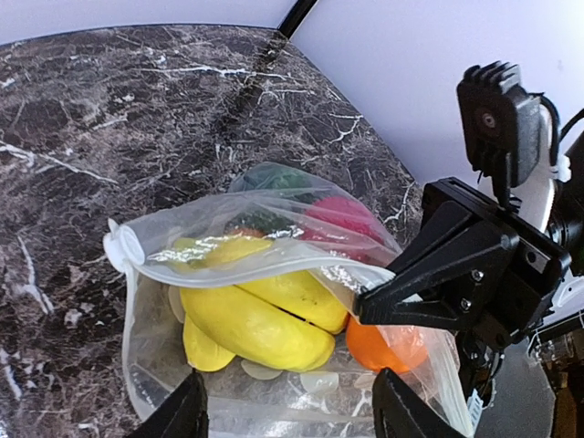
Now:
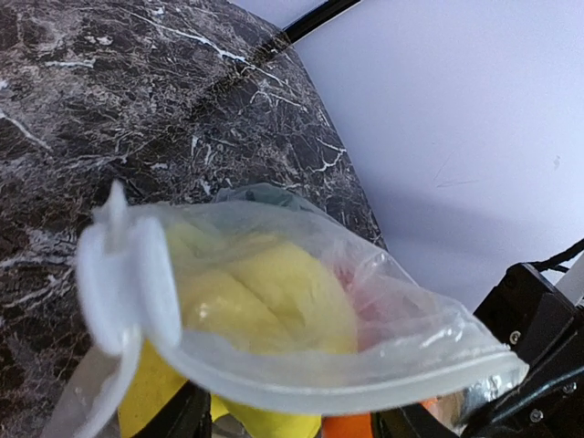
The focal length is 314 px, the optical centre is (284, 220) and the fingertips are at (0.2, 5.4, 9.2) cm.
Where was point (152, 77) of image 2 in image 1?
[172, 111]
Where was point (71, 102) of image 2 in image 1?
[120, 148]
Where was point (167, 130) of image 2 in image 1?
[194, 145]
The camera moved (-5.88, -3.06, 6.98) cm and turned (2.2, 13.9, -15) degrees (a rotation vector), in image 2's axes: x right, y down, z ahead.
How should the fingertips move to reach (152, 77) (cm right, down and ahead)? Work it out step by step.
In image 1: (172, 111)
Lens distortion: too large to triangulate
Estimated depth ≈ 24.7 cm
Right of the camera ≈ -11.9 cm
Down from the camera ≈ -13.0 cm
Offset = (right, down, depth) − fingertips = (-11.9, -13.0, 24.7) − (0.2, 5.4, 9.2) = (-12.1, -18.4, 15.5) cm
Between the fingers? no
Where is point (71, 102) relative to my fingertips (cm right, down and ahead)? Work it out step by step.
In image 1: (120, 148)
Lens distortion: too large to triangulate
Estimated depth ≈ 17.5 cm
Right of the camera ≈ -15.0 cm
Down from the camera ≈ -8.3 cm
Offset = (right, down, depth) − fingertips = (-15.0, -8.3, 17.5) − (0.2, 5.4, 9.2) = (-15.2, -13.7, 8.3) cm
Between the fingers? no
